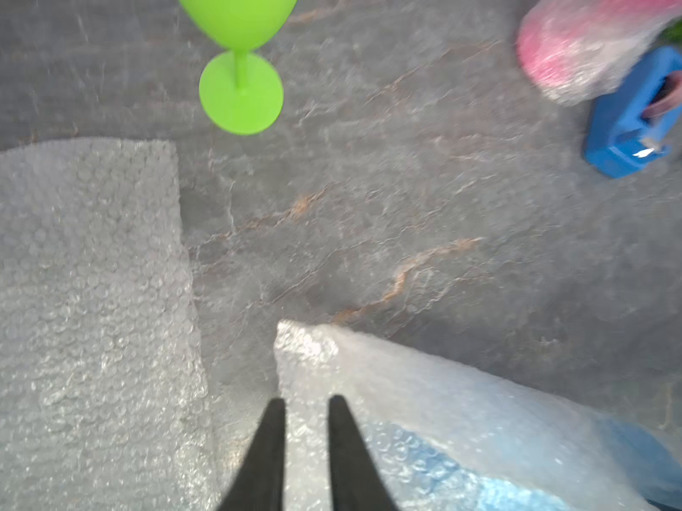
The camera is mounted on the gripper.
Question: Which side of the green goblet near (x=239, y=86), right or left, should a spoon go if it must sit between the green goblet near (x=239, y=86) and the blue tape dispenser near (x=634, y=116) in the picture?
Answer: right

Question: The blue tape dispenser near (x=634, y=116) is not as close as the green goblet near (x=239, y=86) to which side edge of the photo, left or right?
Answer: left

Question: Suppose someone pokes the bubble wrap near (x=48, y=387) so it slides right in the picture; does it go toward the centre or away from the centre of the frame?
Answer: toward the centre

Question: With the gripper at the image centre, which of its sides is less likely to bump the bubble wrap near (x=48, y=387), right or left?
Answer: right

